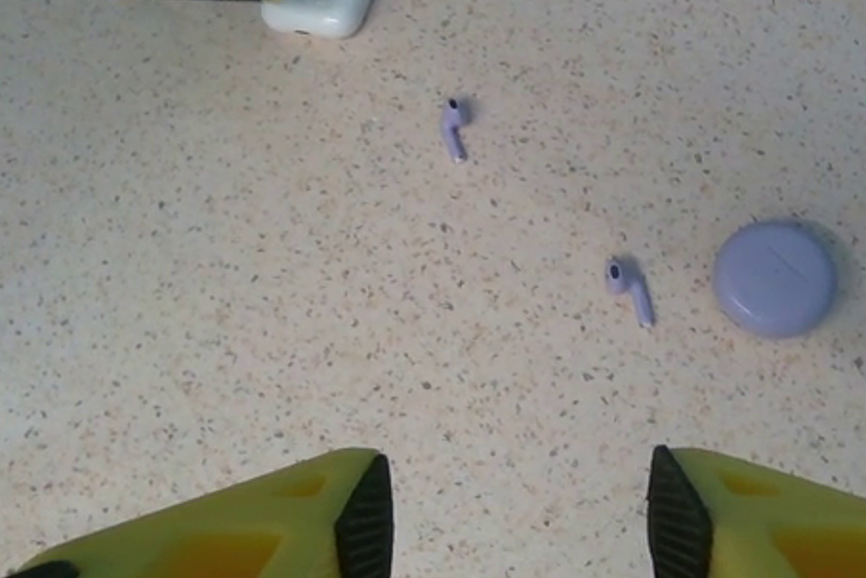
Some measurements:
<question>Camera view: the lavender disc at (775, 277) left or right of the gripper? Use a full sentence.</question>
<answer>To center on the lavender disc at (775, 277), the arm must translate right.</answer>
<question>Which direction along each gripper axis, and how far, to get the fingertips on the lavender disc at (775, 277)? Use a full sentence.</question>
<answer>The TCP reaches the lavender disc at (775, 277) after a tool-frame translation of 0.106 m to the right, 0.087 m down and 0.191 m forward.</answer>
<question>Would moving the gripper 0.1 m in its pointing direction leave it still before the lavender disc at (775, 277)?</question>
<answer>Yes</answer>
